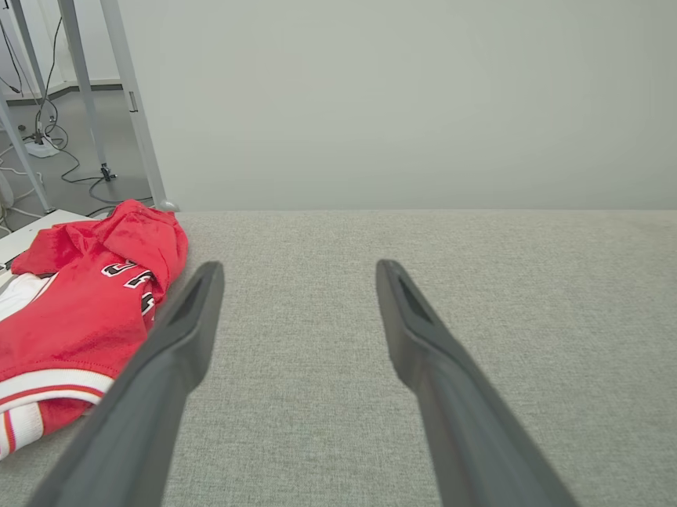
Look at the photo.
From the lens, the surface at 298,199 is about 67.2 cm away.
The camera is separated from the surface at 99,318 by 22.4 cm.
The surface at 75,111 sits 204.7 cm from the camera.
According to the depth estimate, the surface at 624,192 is 63.9 cm from the camera.
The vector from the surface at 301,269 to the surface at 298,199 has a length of 35.4 cm.
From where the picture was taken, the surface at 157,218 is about 31.6 cm away.
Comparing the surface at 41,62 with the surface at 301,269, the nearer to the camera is the surface at 301,269.
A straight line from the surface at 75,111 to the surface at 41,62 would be 46.5 cm long.
